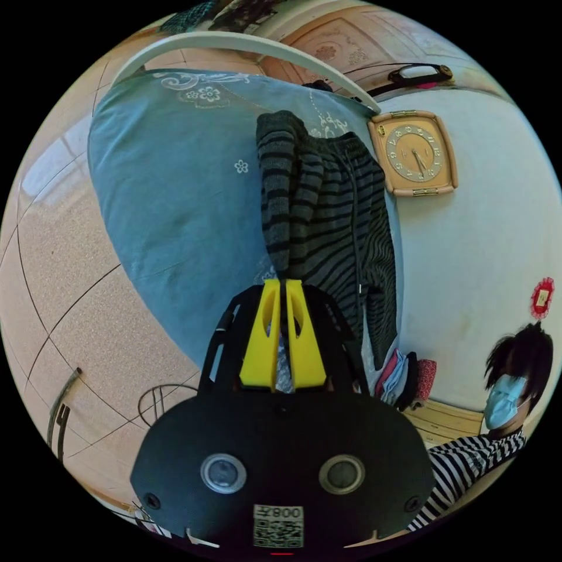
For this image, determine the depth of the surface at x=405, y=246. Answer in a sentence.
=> From the look of it, the surface at x=405, y=246 is 32.7 in from the camera.
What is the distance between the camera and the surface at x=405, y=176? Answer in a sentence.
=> The distance from the camera to the surface at x=405, y=176 is 20.3 in.
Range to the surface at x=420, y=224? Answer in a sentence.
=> The scene depth at the surface at x=420, y=224 is 27.5 in.
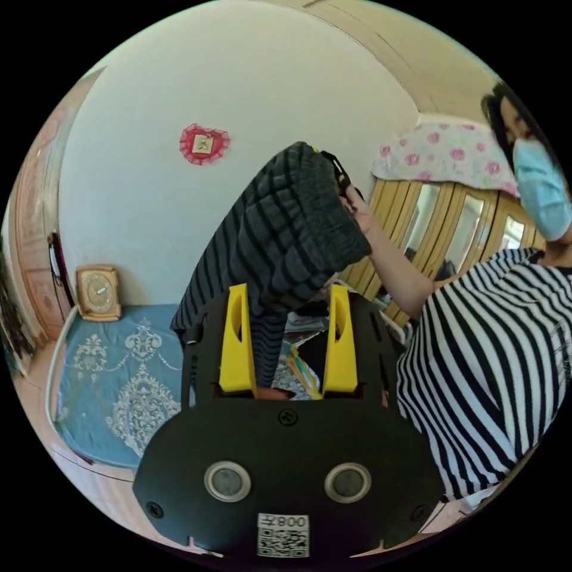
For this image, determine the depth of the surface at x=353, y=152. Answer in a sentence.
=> From the look of it, the surface at x=353, y=152 is 37.8 in from the camera.
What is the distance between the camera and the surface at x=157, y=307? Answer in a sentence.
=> The distance from the camera to the surface at x=157, y=307 is 37.2 in.
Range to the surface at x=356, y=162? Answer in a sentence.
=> The scene depth at the surface at x=356, y=162 is 40.4 in.
